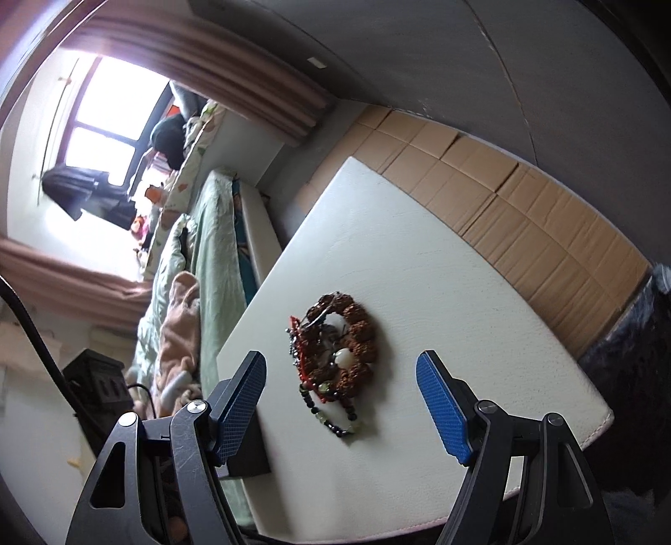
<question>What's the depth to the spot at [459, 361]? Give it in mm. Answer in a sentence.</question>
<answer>It's 152 mm away.</answer>
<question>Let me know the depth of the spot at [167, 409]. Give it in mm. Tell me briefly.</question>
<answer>455 mm from the camera.</answer>
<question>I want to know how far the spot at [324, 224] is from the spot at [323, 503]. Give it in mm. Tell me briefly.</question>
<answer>Somewhere around 314 mm.</answer>
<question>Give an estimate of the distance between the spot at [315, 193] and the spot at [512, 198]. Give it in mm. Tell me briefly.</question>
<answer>Looks like 947 mm.</answer>
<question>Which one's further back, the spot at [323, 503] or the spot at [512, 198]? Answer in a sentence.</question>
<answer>The farther one is the spot at [512, 198].</answer>
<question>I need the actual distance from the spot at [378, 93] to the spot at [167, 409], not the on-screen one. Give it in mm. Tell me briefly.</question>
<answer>Just about 1352 mm.</answer>
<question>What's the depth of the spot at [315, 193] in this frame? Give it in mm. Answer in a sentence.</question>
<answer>The spot at [315, 193] sits about 1249 mm away.</answer>
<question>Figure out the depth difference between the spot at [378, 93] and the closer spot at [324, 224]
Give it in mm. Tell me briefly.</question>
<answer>Approximately 590 mm.</answer>
